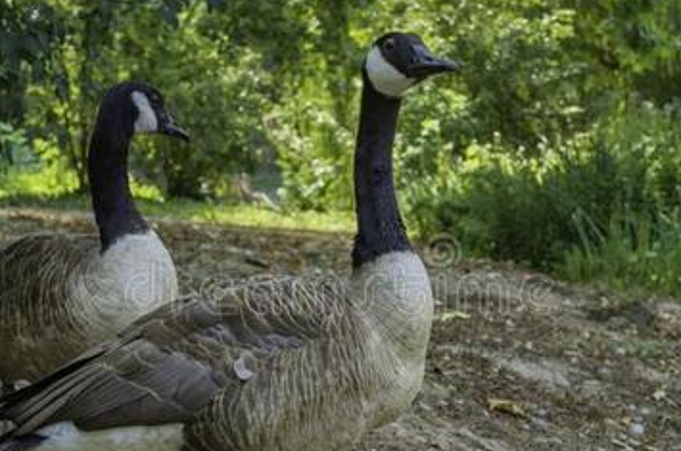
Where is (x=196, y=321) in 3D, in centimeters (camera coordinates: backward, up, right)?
(-394, -26, -39)

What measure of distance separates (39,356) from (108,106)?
3.07 ft

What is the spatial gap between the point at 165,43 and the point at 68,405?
16307 mm

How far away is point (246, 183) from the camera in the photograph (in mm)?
25137

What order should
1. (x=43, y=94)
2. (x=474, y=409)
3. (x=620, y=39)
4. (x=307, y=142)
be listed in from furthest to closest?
1. (x=307, y=142)
2. (x=43, y=94)
3. (x=620, y=39)
4. (x=474, y=409)

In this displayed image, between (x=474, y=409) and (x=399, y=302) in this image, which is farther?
(x=474, y=409)

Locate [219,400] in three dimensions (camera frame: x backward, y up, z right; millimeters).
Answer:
(-3759, -451, -313)

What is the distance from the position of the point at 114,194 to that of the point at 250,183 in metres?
21.1

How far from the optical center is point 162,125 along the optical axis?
17.2 feet

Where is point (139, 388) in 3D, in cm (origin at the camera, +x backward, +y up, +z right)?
(-380, -43, -53)

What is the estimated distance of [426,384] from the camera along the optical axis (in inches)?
273

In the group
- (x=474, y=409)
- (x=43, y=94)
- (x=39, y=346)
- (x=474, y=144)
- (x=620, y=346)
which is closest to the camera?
(x=39, y=346)

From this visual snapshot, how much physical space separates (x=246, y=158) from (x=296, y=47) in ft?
29.5

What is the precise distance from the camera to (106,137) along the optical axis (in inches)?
206

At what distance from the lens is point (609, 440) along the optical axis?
690 centimetres

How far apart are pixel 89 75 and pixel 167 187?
12.6m

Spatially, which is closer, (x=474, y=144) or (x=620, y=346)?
(x=620, y=346)

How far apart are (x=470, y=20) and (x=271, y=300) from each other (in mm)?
17038

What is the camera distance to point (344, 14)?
43.0ft

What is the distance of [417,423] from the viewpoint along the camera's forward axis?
20.6 ft

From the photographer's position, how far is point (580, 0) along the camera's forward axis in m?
20.9

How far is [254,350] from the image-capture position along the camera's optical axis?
12.5 ft
